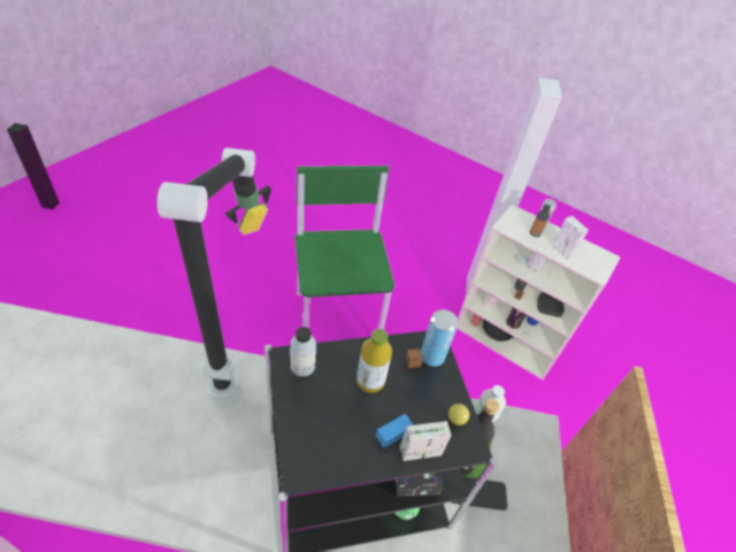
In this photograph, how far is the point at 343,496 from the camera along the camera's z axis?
110.0 centimetres

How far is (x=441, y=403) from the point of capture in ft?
3.485

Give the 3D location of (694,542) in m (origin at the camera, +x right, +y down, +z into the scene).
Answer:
(1.386, 1.132, 2.222)

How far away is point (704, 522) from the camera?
2.284 metres

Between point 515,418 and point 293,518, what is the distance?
72.4 centimetres

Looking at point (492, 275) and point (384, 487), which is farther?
point (492, 275)

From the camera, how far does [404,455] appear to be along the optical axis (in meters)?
0.963

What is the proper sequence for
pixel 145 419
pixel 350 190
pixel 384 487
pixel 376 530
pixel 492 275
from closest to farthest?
1. pixel 384 487
2. pixel 376 530
3. pixel 145 419
4. pixel 350 190
5. pixel 492 275

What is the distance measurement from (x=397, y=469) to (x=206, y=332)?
1.792ft

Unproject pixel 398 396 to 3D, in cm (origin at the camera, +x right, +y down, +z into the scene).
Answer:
(6.2, 24.4, 106.3)

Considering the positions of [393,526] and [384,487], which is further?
[393,526]

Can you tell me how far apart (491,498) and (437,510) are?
0.146 m

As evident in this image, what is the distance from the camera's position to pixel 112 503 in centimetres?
122.7

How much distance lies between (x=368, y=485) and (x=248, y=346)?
1651 mm

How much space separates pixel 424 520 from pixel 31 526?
1.643m

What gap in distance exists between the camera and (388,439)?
0.967m

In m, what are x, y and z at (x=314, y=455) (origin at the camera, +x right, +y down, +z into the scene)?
(-0.098, 0.330, 0.959)

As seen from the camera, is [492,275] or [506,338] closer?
[492,275]

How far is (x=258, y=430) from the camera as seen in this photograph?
1386 mm

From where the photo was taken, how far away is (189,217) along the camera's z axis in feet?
3.036

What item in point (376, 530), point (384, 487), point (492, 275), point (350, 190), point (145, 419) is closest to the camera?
point (384, 487)

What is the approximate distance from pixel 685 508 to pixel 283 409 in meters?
2.185

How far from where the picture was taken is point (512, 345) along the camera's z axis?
9.267 feet
